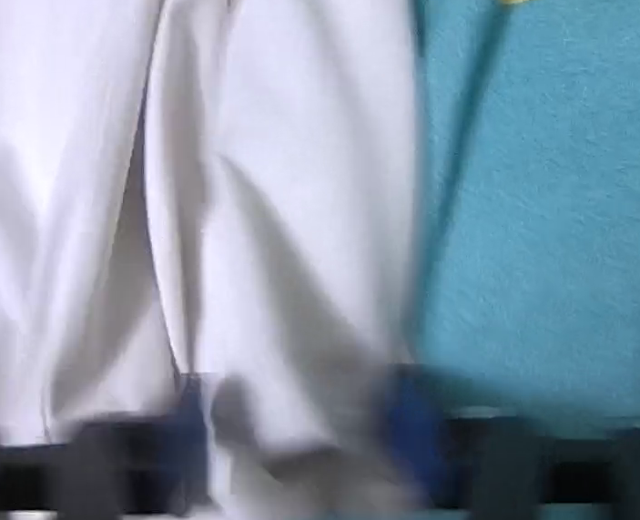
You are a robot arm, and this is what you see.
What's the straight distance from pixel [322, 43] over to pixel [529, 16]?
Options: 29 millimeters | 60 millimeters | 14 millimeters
60 millimeters
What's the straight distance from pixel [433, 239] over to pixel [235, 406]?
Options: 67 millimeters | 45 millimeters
67 millimeters
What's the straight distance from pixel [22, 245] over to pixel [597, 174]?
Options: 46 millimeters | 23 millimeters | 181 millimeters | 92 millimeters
181 millimeters
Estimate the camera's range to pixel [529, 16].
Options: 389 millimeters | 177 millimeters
177 millimeters
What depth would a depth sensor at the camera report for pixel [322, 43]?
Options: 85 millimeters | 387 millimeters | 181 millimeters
181 millimeters
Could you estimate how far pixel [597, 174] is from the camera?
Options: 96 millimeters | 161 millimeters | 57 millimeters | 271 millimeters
161 millimeters
